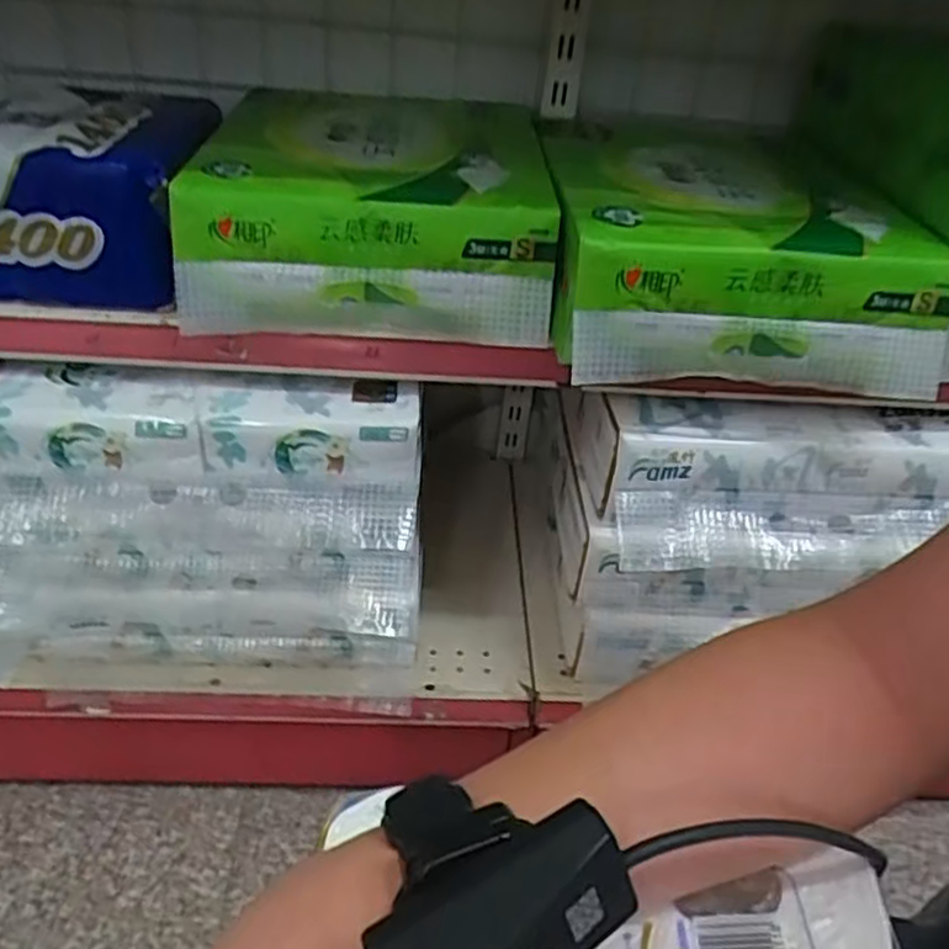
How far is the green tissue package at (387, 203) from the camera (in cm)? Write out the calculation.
Endpoints: (170, 208), (560, 226)
Actual size ≈ 32.5 cm
Size in the image = √((560 - 170)² + (226 - 208)²) = 390 px
Focal length ≈ 830 px
Distance from the camera = focal length · actual size / size in the image = 830 · 32.5 / 390 = 69.2 cm
